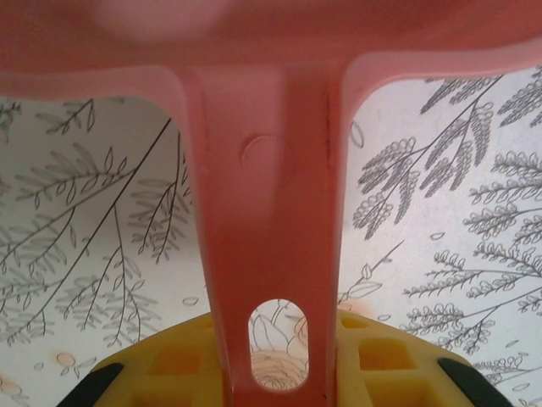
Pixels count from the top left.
What's the range from the camera to the surface at 91,328? I need it in inches.
Answer:
5.2 in.
What distance is the surface at 16,141 from the camera at? I need it in inches.
Answer:
3.8 in.
distance camera the surface at 174,393
I need it in inches.
Answer:
2.3 in.
Say the depth of the surface at 389,130. I need it in inches.
Answer:
3.6 in.
How far from the camera would you say the surface at 251,270 is? I need it in inches.
Answer:
2.4 in.
how far away is the surface at 444,319 from the surface at 91,328
I need it in inches.
Answer:
5.4 in.
